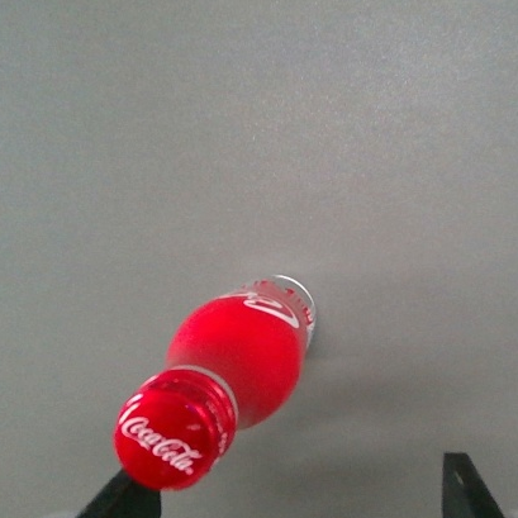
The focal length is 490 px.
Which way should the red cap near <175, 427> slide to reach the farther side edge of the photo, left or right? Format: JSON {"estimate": "right"}
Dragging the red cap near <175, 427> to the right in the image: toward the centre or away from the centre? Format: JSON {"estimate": "toward the centre"}
